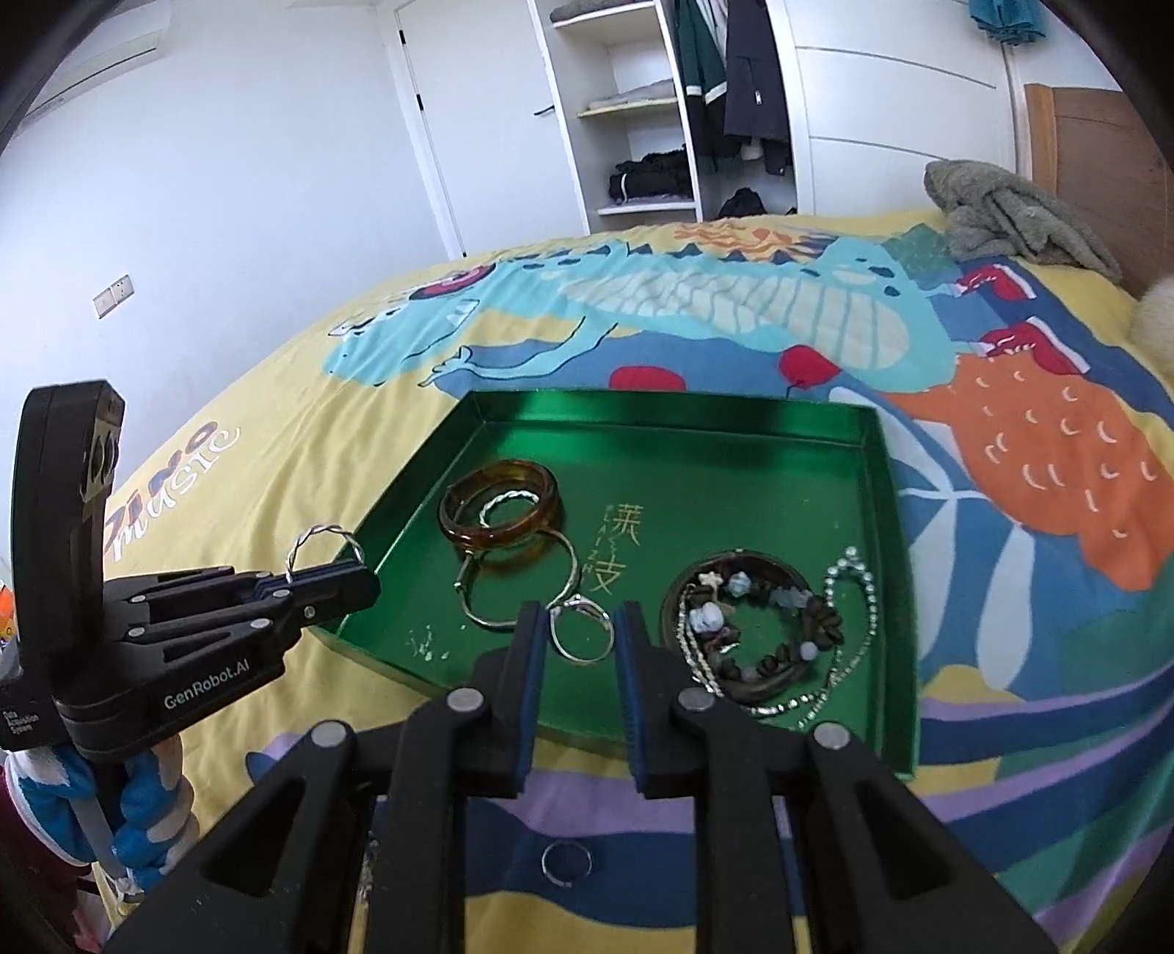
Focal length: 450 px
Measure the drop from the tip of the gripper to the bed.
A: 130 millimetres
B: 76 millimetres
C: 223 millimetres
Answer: B: 76 millimetres
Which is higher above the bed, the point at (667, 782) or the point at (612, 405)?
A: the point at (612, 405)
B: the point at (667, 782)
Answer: B: the point at (667, 782)
